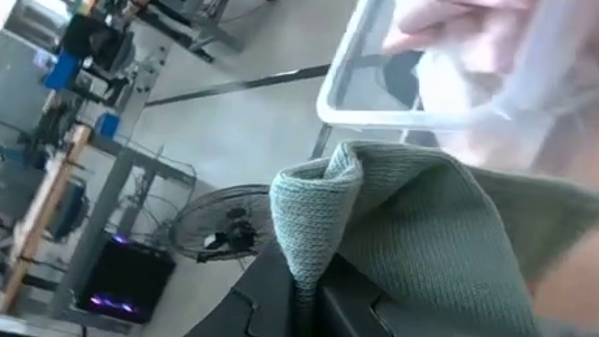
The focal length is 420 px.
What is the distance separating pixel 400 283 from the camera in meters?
0.107

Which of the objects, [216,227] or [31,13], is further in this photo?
[31,13]

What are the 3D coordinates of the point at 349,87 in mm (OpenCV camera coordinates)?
(45, -73, 394)

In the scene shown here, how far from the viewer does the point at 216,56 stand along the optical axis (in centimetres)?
381.2

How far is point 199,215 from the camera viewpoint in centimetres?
152.8

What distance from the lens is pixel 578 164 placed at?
0.353m

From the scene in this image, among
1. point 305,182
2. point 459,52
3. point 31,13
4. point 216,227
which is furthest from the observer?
point 31,13

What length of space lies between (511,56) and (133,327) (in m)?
3.072

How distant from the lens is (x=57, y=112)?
337.4cm

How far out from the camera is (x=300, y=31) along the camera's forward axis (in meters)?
2.818

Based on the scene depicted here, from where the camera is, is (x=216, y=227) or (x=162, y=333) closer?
(x=216, y=227)

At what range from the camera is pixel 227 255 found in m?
1.719

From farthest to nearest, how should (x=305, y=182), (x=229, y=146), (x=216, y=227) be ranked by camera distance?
(x=229, y=146) > (x=216, y=227) > (x=305, y=182)

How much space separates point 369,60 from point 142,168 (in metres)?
2.744

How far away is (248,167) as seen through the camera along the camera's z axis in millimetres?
2543

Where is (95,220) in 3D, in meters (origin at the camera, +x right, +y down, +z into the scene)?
(-1.332, 0.340, 2.639)

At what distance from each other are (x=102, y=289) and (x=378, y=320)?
2868 millimetres

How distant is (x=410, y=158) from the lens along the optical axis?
0.349 ft

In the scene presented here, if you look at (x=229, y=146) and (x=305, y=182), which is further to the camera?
(x=229, y=146)

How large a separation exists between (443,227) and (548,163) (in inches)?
11.99

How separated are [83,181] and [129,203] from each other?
36.1 cm

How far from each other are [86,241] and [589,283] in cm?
278.8

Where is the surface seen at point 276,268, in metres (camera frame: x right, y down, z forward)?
(-0.005, 0.020, 0.082)
